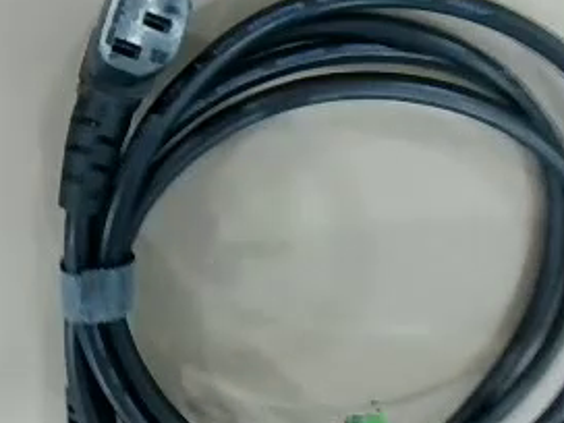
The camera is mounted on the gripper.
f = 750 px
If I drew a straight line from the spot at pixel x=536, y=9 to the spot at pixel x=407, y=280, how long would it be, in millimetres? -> roughly 81 mm
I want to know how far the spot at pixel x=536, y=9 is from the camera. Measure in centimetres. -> It's roughly 18.1 cm from the lens.
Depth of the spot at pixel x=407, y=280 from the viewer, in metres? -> The spot at pixel x=407, y=280 sits about 0.208 m away.
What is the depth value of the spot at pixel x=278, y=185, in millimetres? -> I'd say 195 mm.
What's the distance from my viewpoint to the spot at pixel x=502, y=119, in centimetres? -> Its depth is about 17.9 cm.
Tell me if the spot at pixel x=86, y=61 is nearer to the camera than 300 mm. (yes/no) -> yes
